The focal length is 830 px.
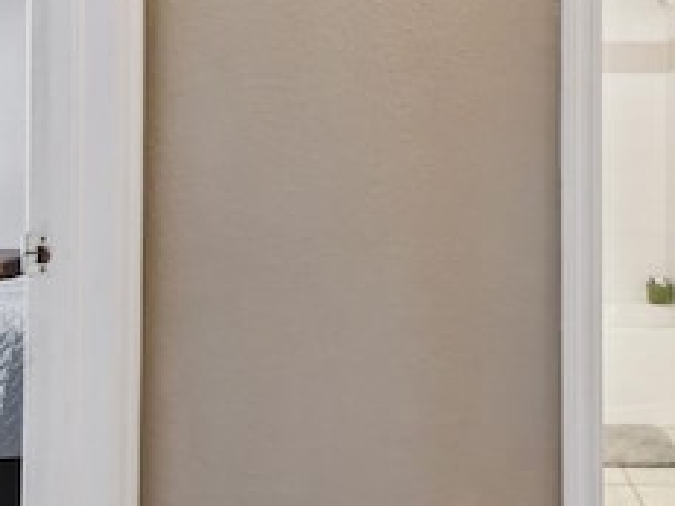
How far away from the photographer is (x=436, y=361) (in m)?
1.10

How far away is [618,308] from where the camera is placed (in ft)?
11.7

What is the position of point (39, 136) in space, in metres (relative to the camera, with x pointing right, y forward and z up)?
(-0.35, 1.07, 0.15)

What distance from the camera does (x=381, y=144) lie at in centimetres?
108

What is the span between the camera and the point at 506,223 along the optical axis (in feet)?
3.53

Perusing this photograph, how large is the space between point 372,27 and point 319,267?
32cm

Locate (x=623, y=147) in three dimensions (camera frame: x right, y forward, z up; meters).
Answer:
(1.34, 3.71, 0.49)

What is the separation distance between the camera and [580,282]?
105 centimetres

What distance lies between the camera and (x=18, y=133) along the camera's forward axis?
422cm

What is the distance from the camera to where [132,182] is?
1085 millimetres

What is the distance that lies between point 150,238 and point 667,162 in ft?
10.2

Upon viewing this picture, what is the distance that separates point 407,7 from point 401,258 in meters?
0.33

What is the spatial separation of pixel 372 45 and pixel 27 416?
2.06ft

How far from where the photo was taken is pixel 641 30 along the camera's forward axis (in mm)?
3703

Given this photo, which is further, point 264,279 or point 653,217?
point 653,217

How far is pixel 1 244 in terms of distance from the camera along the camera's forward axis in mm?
4268

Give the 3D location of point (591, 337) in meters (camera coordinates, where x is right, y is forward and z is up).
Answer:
(0.33, 1.06, -0.11)

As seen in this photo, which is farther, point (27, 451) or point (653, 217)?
point (653, 217)

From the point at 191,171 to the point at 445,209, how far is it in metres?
0.33

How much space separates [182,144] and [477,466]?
0.57 metres
